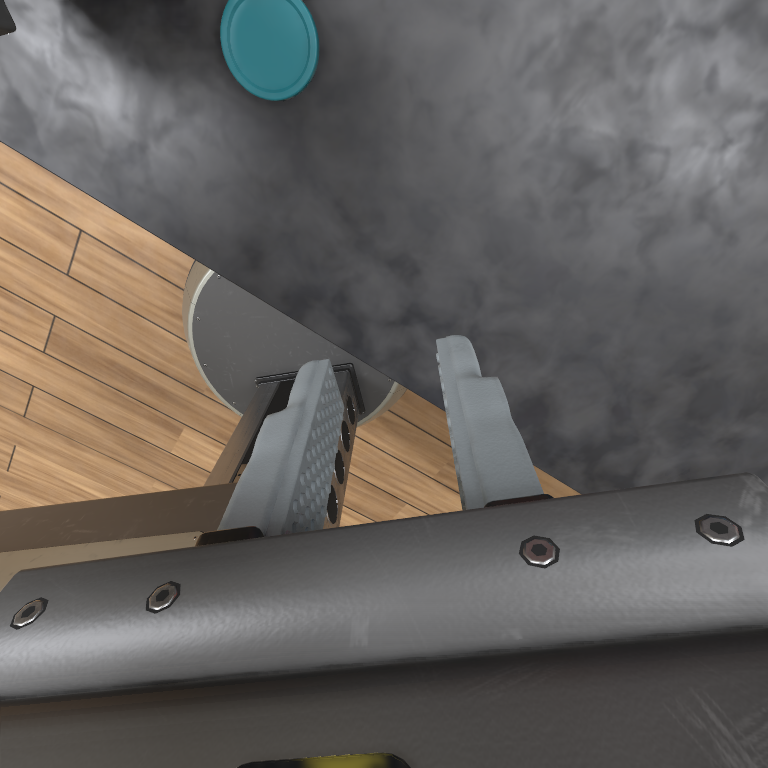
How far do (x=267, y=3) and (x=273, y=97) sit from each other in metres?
0.056

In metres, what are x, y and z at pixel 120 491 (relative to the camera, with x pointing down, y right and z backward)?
(0.378, -0.926, -1.615)

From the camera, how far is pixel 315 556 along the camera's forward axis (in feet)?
0.208

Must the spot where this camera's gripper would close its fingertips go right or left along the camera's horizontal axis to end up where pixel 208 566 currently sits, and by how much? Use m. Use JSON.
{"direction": "left", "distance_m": 0.027}

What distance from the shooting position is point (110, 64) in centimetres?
34.9

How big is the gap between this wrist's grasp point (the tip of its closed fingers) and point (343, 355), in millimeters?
865

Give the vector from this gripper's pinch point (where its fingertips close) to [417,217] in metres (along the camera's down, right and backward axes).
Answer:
(-0.139, 0.027, -0.241)

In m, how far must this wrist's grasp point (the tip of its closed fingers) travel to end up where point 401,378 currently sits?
0.322

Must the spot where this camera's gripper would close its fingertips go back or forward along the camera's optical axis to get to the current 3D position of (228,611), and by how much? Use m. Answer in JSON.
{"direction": "back", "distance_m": 0.094}

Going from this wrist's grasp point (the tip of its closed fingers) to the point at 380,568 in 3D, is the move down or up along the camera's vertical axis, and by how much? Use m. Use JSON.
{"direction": "down", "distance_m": 0.027}

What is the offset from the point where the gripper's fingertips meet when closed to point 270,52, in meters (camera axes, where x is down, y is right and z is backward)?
(-0.238, -0.084, -0.181)

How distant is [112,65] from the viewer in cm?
34.9

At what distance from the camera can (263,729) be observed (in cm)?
4.5

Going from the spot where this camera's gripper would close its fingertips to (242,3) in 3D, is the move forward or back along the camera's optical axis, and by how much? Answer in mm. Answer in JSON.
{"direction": "forward", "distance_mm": 168}

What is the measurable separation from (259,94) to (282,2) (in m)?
0.059

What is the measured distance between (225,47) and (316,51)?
2.60 inches

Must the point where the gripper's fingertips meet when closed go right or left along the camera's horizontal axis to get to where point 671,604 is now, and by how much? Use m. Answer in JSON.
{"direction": "right", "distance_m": 0.029}

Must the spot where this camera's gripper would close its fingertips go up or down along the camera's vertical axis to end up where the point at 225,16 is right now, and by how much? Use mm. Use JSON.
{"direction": "up", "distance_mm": 255}

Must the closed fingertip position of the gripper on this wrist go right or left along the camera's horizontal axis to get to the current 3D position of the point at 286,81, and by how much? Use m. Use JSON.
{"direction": "left", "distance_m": 0.074}

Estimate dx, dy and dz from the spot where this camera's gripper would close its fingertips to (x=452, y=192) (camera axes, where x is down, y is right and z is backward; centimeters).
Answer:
(-15.6, 5.6, -22.9)
